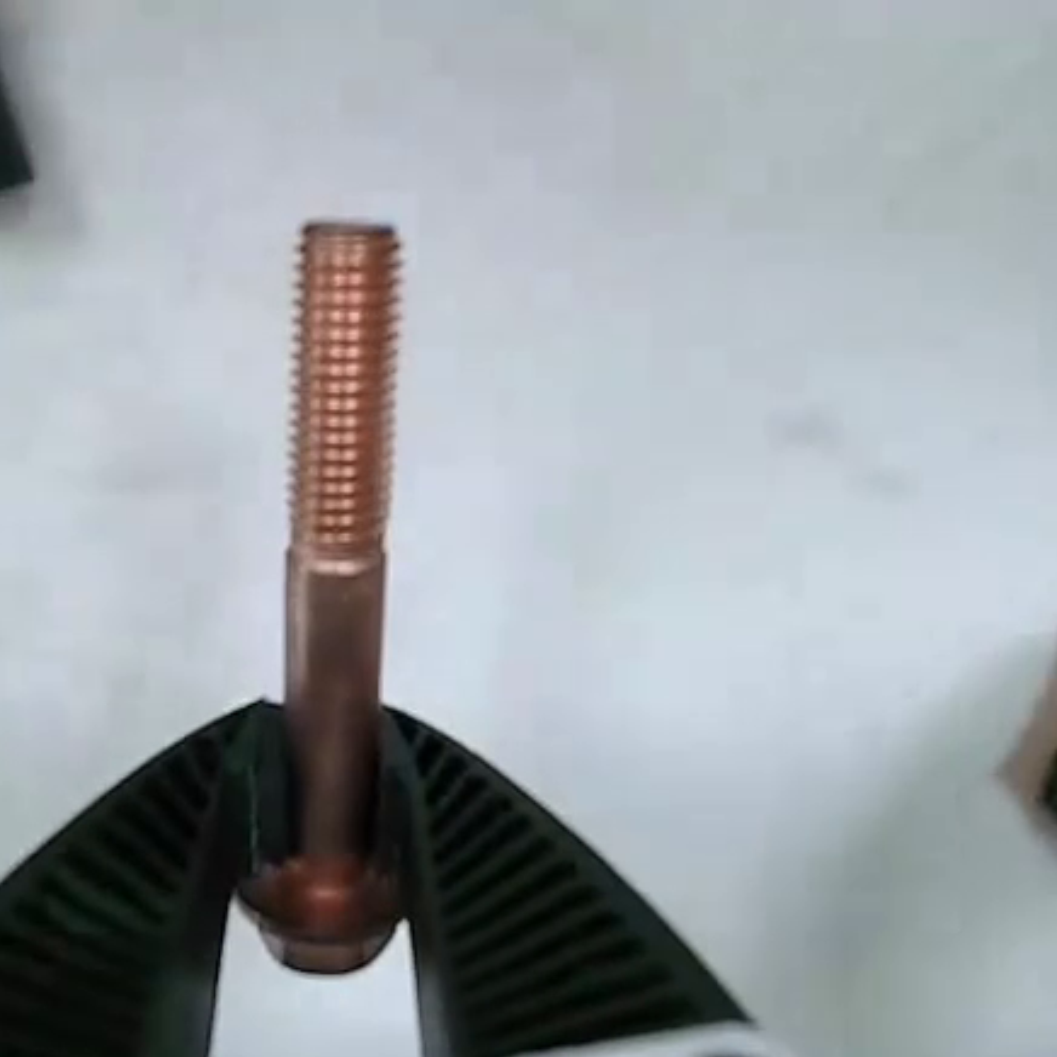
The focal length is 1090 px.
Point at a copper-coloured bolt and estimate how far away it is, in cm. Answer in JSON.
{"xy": [326, 907], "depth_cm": 12.5}
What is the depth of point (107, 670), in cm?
20.1
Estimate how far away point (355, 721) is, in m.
0.12
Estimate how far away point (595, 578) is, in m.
0.20
